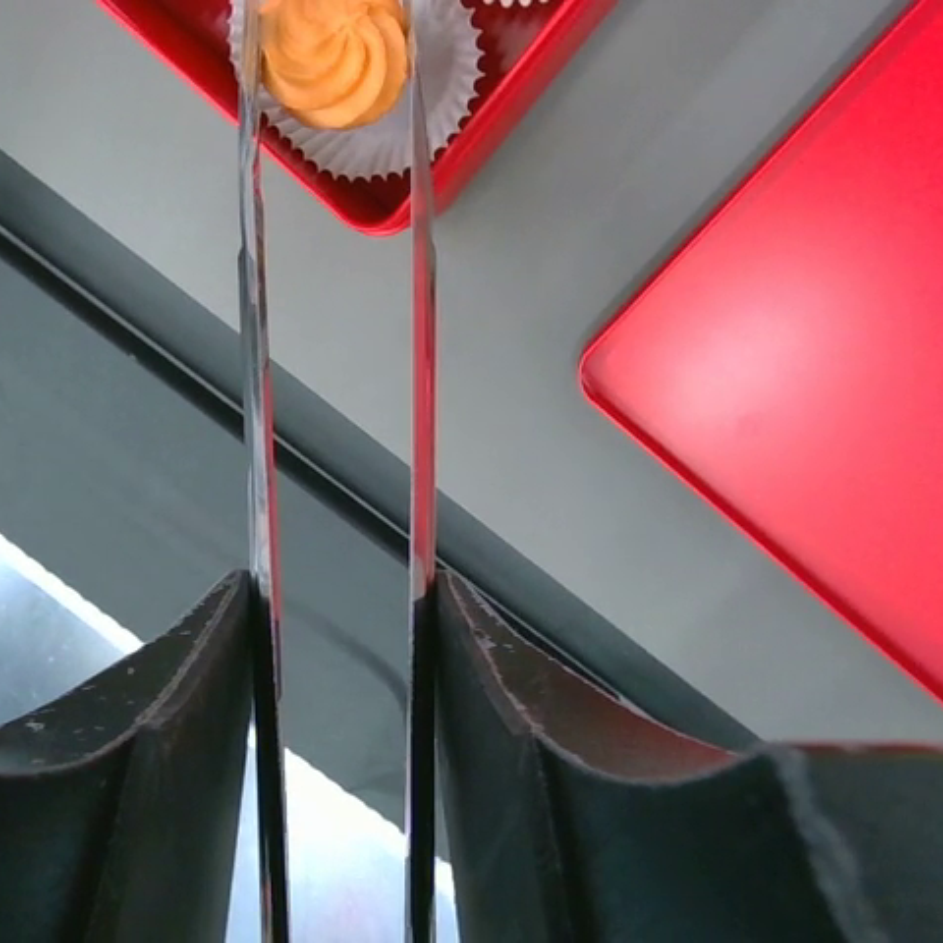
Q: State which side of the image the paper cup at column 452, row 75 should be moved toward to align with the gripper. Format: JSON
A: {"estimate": "left"}
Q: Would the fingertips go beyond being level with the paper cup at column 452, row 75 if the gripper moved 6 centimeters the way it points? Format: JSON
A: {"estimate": false}
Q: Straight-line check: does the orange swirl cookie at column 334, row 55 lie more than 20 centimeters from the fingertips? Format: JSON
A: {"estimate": false}
